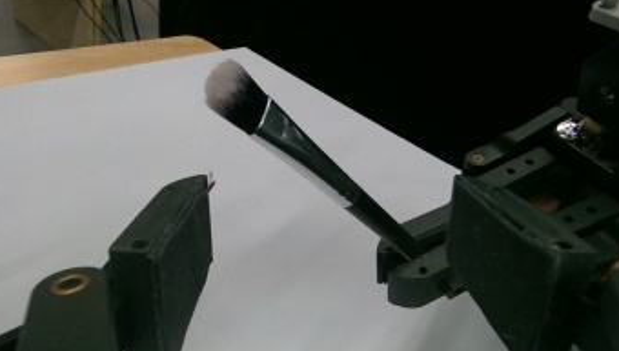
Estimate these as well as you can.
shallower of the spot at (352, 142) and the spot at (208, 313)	The spot at (208, 313)
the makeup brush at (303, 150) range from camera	0.092 m
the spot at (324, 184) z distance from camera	0.103 m
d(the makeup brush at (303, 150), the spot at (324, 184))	0.015 m
